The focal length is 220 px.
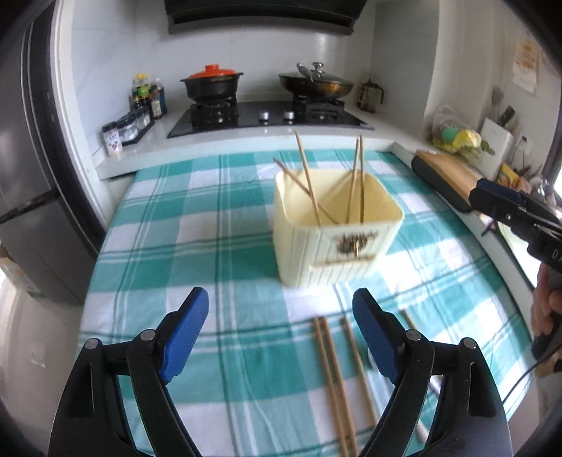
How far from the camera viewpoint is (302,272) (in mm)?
285

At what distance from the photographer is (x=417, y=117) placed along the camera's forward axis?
2.386 ft

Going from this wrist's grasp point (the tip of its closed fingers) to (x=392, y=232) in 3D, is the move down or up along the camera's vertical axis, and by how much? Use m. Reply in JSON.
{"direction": "up", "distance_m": 0.036}

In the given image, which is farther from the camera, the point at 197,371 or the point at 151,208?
the point at 151,208

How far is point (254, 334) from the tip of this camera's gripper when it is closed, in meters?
0.169

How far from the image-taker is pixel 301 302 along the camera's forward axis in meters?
0.301

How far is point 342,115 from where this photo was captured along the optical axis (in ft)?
2.655

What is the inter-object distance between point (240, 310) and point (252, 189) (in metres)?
0.289

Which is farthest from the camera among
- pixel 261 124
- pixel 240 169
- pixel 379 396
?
pixel 261 124

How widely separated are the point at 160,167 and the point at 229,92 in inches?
15.82

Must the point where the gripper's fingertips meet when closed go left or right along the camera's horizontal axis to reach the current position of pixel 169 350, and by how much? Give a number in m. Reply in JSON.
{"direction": "left", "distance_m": 0.041}

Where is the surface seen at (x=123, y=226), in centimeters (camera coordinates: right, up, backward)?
(-34.5, 1.4, -39.2)

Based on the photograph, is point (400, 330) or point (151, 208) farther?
point (151, 208)

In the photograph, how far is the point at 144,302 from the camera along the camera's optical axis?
278mm

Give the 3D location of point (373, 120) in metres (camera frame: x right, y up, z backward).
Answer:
(0.435, 0.517, -0.839)

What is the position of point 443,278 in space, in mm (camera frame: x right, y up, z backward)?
(318, -89, -325)

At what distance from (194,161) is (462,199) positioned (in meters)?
0.754

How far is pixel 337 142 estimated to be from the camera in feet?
2.088

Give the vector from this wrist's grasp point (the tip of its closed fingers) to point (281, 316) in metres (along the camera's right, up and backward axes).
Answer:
(0.003, -0.080, -0.154)

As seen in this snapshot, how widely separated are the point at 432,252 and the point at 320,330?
29.5 centimetres

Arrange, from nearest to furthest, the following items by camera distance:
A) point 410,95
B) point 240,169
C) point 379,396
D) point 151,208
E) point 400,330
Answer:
point 400,330, point 379,396, point 151,208, point 240,169, point 410,95

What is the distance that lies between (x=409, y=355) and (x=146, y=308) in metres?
0.334

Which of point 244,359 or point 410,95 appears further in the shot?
point 410,95

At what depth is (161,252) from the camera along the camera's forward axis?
1.143 feet

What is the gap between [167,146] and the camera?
54.7 cm

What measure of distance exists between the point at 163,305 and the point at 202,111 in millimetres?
696

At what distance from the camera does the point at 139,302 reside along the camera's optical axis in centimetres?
27.7
